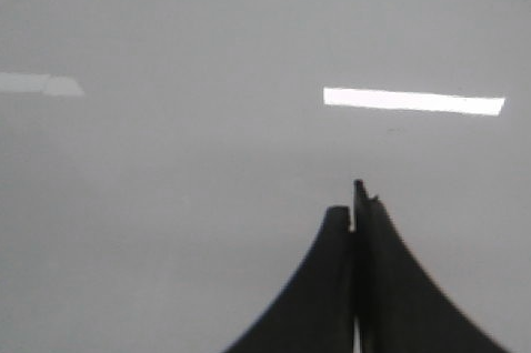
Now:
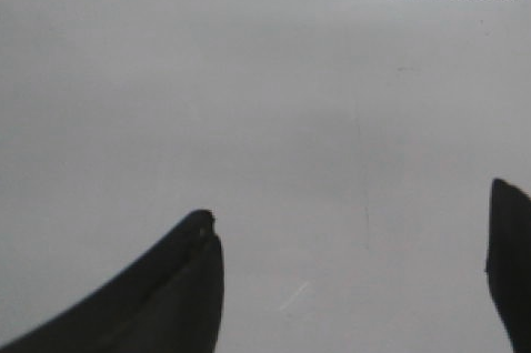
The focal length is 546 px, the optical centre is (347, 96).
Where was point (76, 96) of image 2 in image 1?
[86, 155]
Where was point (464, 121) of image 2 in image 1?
[447, 180]
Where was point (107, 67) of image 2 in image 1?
[118, 128]
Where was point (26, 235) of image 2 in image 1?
[19, 296]
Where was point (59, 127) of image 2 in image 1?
[66, 185]
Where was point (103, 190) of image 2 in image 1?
[102, 248]
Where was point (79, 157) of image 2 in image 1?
[82, 215]
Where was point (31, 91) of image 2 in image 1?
[44, 151]
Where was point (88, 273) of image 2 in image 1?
[76, 337]
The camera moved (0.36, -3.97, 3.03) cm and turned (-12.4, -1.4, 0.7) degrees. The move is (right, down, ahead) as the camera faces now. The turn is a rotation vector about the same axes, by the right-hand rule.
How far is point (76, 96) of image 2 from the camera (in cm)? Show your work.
Same point in image 1: (86, 155)
Lens distortion: small
Without the rotation = (86, 155) rotated by (12.4, 1.4, -0.7) degrees = (102, 39)
Shift in y = 39 − 96 = -57 px
Pixels from centre = 39 − 96 = -57 px
Depth = (focal length × move down − pixels from centre × move ahead) / shift = (546 × (-3.97) − (-57) × 3.03) / (-57) = (-2167.62 − (-172.71)) / (-57) = -1994.91 / (-57) = 35.0 cm
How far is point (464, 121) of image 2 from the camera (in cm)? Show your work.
Same point in image 1: (447, 180)
Lens distortion: small
Without the rotation = (447, 180) rotated by (12.4, 1.4, -0.7) degrees = (460, 60)
Shift in y = 60 − 121 = -61 px
Pixels from centre = 60 − 96 = -36 px
Depth = (focal length × move down − pixels from centre × move ahead) / shift = (546 × (-3.97) − (-36) × 3.03) / (-61) = (-2167.62 − (-109.08)) / (-61) = -2058.54 / (-61) = 33.7 cm
